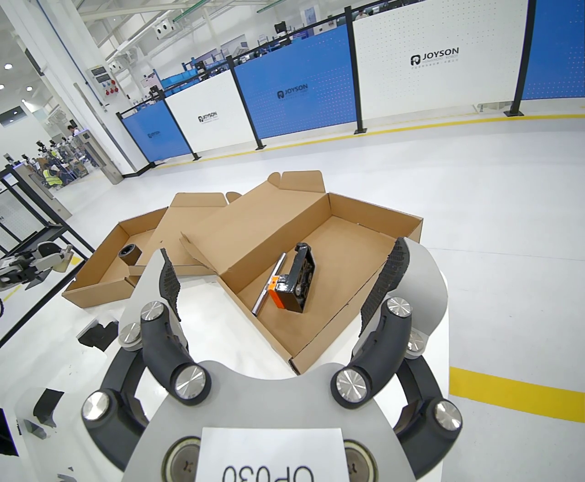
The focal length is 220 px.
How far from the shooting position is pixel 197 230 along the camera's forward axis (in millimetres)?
585

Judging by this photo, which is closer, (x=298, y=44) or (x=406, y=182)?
(x=406, y=182)

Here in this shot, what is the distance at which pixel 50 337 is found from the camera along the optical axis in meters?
0.531

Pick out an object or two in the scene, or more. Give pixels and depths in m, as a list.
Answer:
- shiny rod (261,300): 0.415 m

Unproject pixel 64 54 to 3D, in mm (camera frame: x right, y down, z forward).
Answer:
(-3481, -2976, 3160)

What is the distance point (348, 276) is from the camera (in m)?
0.404

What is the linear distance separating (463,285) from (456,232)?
341 millimetres

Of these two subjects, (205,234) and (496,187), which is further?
(496,187)

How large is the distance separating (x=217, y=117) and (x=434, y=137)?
2718 millimetres

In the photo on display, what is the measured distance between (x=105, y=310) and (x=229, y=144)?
3.242 meters

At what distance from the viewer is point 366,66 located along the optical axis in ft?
6.762

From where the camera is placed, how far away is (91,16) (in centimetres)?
341.9

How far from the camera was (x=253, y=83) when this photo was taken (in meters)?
2.586

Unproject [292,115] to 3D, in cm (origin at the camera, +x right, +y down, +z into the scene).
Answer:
(13.3, -151.2, 268.2)

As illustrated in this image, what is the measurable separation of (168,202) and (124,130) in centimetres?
261.4

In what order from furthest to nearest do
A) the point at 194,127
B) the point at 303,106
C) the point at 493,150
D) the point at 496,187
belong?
the point at 194,127 > the point at 303,106 > the point at 493,150 > the point at 496,187

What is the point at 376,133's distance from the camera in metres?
2.312

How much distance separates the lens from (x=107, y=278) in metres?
0.646
